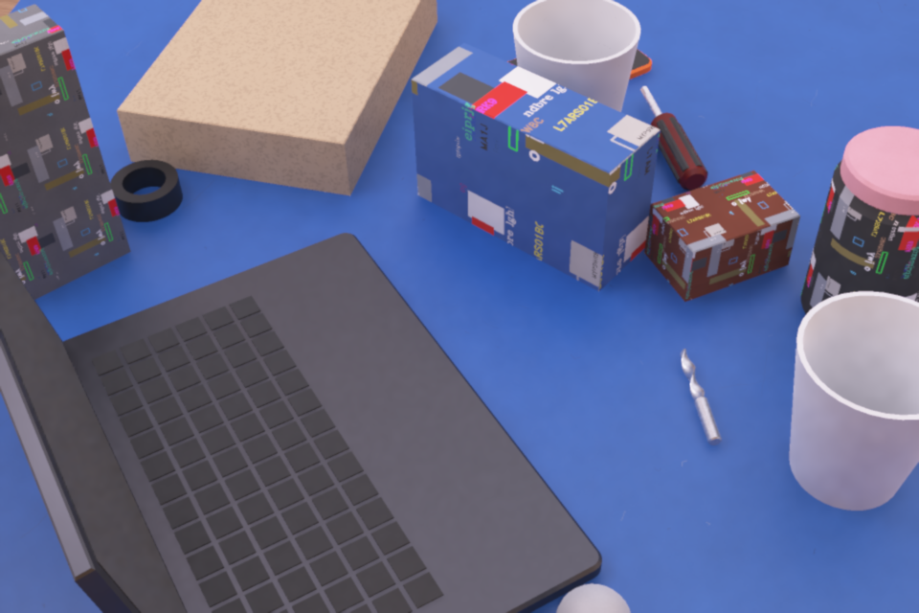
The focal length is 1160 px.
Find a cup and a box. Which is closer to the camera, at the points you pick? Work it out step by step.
Cup: at (867, 374), depth: about 68.3 cm
Box: at (534, 163), depth: about 76.4 cm
Compare the depths: 68.3 < 76.4
Closer to the camera: cup
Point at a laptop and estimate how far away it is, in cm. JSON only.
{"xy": [280, 453], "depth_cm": 69.1}
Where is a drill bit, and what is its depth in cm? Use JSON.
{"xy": [701, 401], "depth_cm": 71.7}
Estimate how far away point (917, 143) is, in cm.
69.8
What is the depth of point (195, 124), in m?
0.862
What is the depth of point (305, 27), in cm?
94.6
